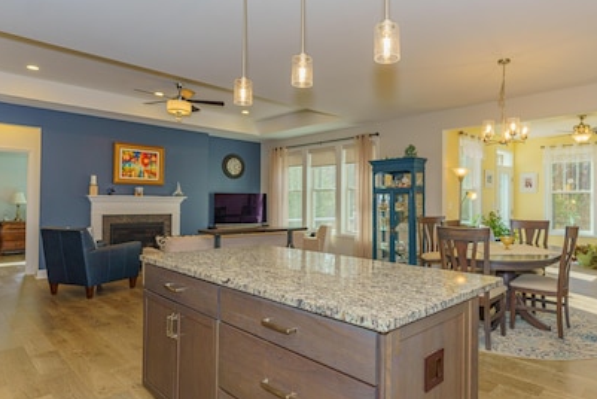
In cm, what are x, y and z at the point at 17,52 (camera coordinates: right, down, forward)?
(-307, -163, 488)

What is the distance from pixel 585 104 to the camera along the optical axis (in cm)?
440

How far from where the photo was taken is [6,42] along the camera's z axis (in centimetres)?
455

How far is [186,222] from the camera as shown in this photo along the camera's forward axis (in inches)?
321

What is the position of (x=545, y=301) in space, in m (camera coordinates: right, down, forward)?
(2.68, 1.10, 4.00)

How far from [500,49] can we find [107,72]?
15.4 feet

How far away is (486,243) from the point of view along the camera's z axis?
10.1 feet

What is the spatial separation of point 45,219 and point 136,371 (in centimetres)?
466

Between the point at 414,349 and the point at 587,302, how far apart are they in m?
4.48

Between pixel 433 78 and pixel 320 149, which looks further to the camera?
pixel 320 149

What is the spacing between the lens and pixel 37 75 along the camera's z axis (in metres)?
5.76

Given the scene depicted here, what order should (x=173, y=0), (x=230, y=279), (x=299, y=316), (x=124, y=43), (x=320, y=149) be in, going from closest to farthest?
(x=299, y=316) → (x=230, y=279) → (x=173, y=0) → (x=124, y=43) → (x=320, y=149)

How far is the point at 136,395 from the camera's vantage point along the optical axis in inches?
105

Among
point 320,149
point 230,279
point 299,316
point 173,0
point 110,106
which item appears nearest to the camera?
point 299,316

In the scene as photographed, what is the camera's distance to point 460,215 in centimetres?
635

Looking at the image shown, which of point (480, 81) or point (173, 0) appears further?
point (480, 81)

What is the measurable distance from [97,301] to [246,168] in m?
4.73

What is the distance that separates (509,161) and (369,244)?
3938 mm

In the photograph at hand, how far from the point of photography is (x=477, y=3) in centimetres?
275

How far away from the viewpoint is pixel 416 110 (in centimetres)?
601

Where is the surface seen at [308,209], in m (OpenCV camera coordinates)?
(0.27, 0.20, 8.35)

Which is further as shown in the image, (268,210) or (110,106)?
(268,210)

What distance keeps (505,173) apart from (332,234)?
3952 millimetres
